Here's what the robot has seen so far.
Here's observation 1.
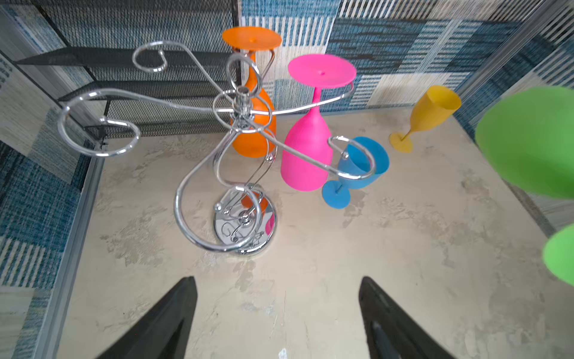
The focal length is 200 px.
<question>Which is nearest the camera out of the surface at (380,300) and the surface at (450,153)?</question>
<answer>The surface at (380,300)</answer>
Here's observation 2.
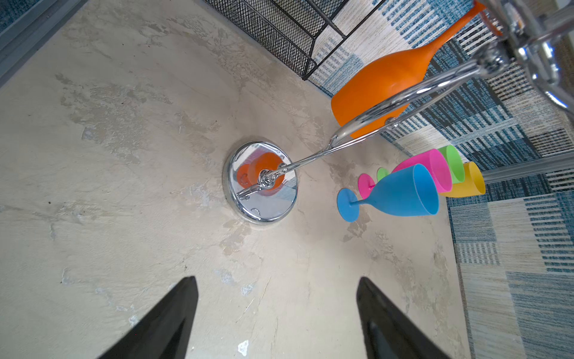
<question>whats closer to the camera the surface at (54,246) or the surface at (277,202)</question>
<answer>The surface at (54,246)</answer>
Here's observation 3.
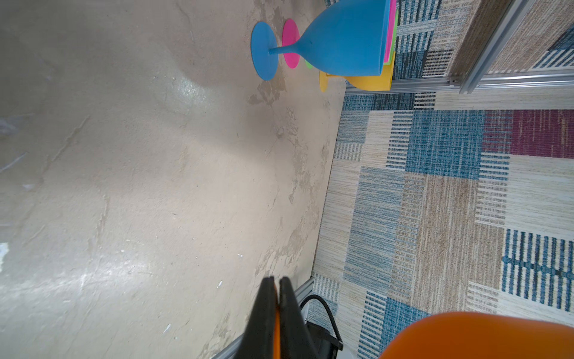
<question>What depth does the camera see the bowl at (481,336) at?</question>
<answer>About 9.0 cm</answer>
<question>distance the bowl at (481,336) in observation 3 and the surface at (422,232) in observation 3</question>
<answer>About 69.1 cm</answer>
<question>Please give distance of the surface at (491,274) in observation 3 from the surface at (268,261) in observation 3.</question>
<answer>About 63.9 cm</answer>
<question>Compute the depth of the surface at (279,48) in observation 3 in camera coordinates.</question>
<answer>About 30.2 cm</answer>
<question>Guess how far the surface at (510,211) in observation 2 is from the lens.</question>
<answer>About 66.4 cm</answer>
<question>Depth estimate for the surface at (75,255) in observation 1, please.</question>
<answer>About 41.5 cm</answer>
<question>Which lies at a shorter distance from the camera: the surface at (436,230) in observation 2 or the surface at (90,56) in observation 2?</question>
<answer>The surface at (90,56) in observation 2</answer>
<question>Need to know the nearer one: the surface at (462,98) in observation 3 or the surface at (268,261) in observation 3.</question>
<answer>The surface at (268,261) in observation 3</answer>
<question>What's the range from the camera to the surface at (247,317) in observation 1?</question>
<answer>About 38.3 cm</answer>
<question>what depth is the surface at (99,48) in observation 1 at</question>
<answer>About 42.0 cm</answer>
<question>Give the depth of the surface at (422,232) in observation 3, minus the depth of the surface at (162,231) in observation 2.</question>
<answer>37.4 cm</answer>
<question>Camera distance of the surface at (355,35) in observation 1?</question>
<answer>About 50.5 cm</answer>
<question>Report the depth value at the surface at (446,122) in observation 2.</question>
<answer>About 59.9 cm</answer>
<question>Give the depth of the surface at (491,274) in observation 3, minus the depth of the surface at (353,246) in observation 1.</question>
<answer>9.5 cm</answer>
